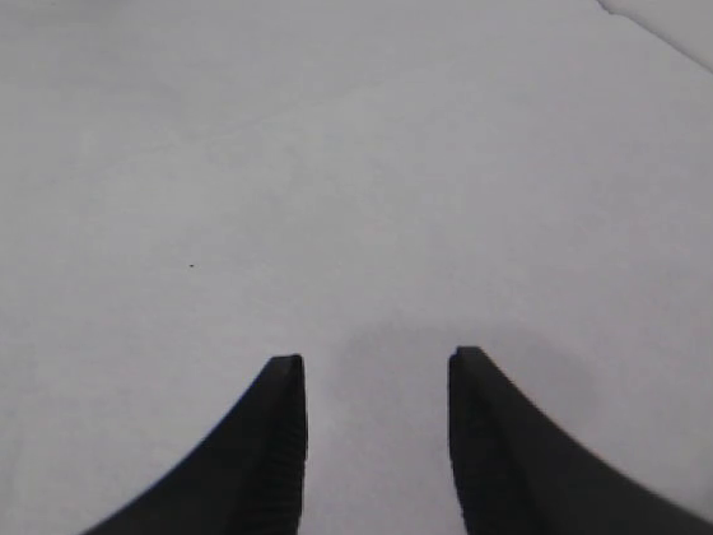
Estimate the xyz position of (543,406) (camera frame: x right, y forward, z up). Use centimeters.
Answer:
(6.5, 22.1, -4.8)

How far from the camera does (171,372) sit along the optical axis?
0.23 m

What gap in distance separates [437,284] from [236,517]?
18.7 centimetres

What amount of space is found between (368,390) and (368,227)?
0.260ft

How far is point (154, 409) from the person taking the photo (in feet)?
0.72

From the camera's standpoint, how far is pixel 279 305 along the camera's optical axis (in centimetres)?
24.8

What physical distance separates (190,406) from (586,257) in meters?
0.17

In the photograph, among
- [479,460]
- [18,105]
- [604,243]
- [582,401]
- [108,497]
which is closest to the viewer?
[479,460]

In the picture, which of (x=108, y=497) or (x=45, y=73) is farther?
(x=45, y=73)

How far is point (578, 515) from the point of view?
73 millimetres

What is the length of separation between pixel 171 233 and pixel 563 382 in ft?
0.56

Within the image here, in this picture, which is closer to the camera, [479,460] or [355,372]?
[479,460]

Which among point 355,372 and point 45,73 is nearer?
point 355,372

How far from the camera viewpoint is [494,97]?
338 millimetres

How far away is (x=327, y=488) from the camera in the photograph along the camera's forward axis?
0.667 ft

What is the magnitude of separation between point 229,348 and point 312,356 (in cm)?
3.1

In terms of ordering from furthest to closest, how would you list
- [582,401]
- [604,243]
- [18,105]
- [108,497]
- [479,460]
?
1. [18,105]
2. [604,243]
3. [582,401]
4. [108,497]
5. [479,460]

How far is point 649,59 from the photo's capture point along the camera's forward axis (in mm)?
363

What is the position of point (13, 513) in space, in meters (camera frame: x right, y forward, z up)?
(-0.104, 0.199, -0.074)

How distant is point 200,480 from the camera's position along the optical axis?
0.278 ft

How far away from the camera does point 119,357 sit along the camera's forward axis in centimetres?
23.3

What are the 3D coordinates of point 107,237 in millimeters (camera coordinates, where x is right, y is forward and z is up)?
(-106, 271, 13)

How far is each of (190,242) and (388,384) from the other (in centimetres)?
10.6
